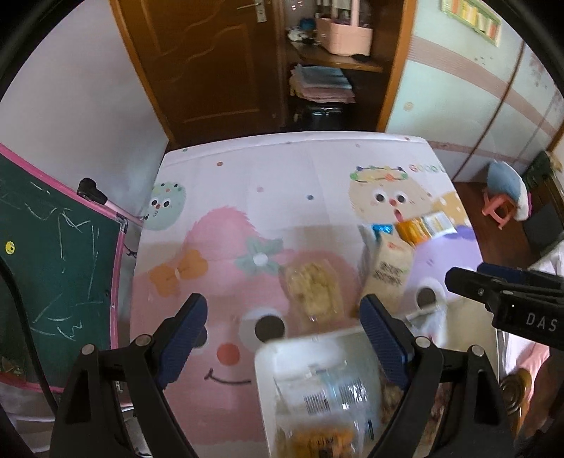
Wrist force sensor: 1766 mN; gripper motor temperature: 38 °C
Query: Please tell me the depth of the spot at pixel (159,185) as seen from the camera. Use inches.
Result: 15.5 in
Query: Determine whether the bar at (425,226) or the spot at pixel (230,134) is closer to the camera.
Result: The bar at (425,226)
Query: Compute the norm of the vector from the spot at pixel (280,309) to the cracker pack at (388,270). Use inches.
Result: 6.2 in
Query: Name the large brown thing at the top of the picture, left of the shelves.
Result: A door
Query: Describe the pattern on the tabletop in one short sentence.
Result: It is printed with pastel cartoon characters that have big round eyes.
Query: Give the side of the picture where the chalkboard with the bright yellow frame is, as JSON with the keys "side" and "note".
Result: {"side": "left", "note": "The chalkboard's frame is pink, not yellow."}
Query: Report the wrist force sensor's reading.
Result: 1766 mN
